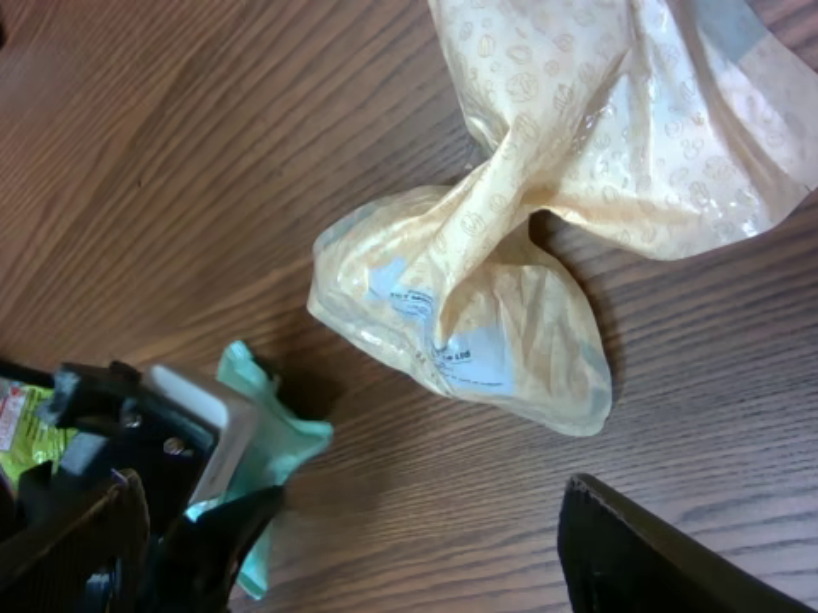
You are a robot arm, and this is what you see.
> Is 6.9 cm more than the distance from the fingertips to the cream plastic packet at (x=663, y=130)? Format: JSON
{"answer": false}
